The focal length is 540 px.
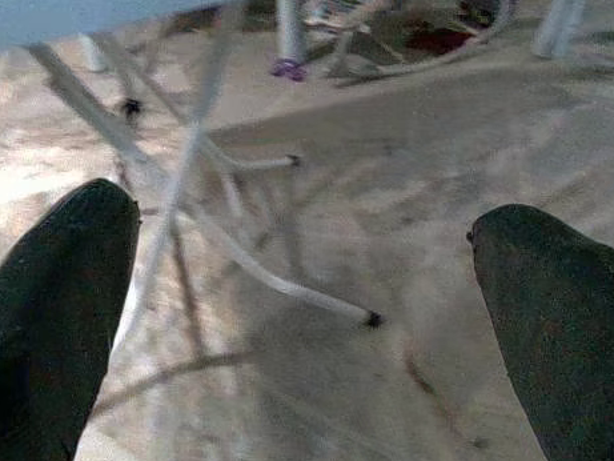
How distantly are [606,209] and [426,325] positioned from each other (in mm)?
480

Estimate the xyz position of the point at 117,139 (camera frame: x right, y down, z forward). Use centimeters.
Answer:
(-25.4, -12.2, 70.1)

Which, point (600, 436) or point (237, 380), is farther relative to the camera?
point (237, 380)

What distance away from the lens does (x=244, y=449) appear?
2.753 ft

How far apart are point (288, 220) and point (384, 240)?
205mm

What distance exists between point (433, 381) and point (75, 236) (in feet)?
2.918

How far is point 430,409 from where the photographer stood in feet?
2.856

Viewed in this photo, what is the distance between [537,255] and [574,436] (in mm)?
25

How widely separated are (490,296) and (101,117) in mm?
668

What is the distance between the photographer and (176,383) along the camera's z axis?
3.006ft

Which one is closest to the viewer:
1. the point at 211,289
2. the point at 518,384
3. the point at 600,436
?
the point at 600,436

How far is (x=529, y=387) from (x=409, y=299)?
931 millimetres

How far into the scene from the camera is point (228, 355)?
3.099ft

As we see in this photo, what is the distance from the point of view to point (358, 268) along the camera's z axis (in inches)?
41.63

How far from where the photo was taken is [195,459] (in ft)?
2.737

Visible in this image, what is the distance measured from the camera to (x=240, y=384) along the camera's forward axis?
2.979ft

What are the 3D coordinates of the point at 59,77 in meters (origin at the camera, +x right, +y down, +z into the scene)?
(-0.304, -0.186, 0.630)

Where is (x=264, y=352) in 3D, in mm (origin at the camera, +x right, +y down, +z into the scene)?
(-75, 210, 944)

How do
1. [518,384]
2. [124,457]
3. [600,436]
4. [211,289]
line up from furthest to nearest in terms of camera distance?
1. [211,289]
2. [124,457]
3. [518,384]
4. [600,436]

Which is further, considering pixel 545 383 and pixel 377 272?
pixel 377 272

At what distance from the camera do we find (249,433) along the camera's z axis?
2.806ft

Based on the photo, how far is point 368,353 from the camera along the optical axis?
3.062ft
